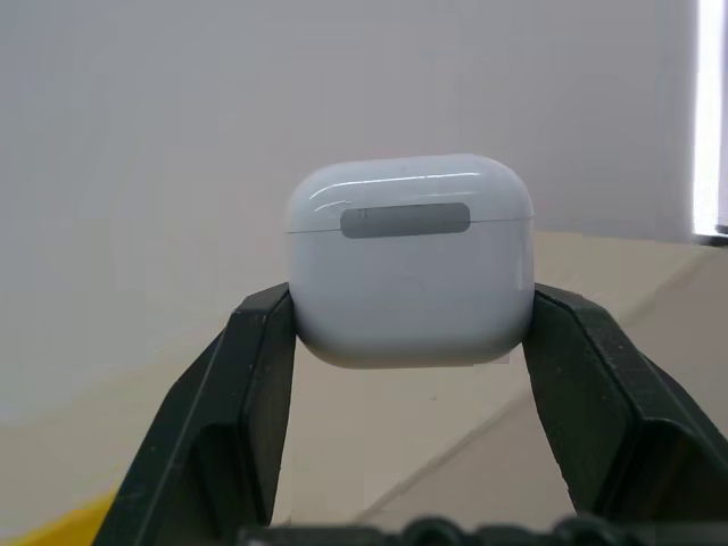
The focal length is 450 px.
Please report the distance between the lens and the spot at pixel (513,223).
85 mm.

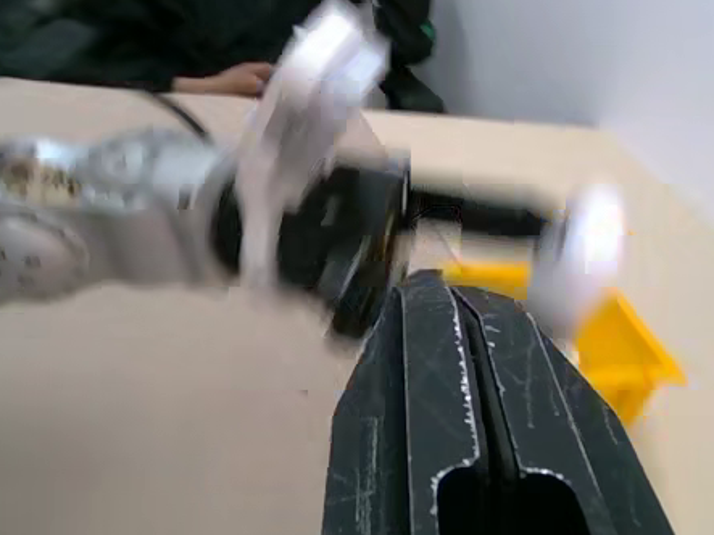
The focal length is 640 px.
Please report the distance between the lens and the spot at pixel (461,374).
67 mm.

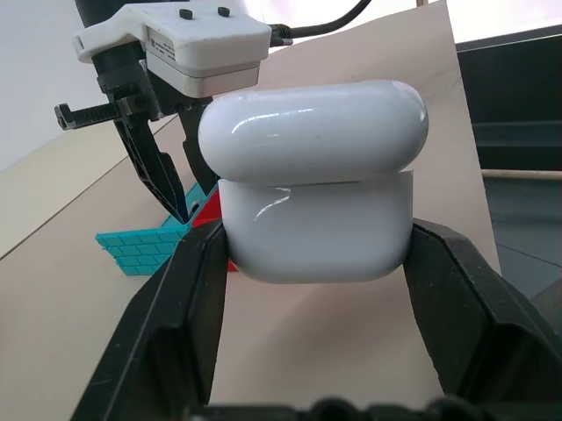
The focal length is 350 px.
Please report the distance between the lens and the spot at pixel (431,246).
78 mm.

